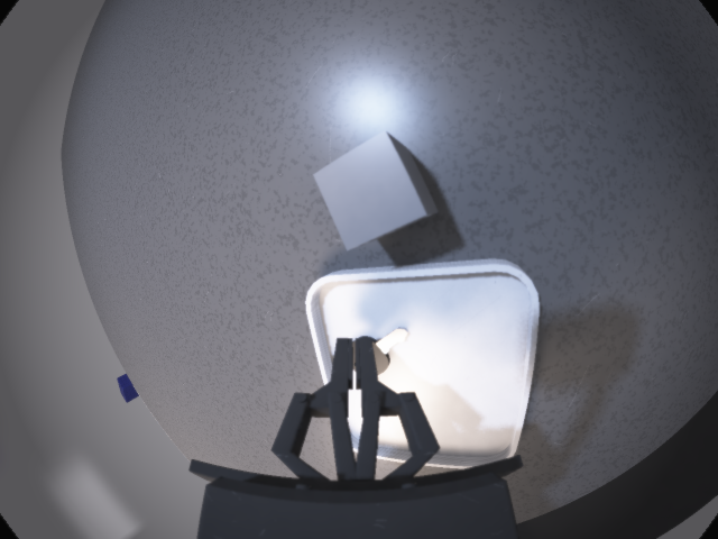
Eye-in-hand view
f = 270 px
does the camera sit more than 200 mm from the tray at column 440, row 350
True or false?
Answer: false
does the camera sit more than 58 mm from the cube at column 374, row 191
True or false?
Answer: true
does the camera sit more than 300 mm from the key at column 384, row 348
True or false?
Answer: false
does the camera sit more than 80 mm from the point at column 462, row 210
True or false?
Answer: true
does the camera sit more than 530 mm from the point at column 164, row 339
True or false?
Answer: false
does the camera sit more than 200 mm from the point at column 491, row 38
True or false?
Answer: false
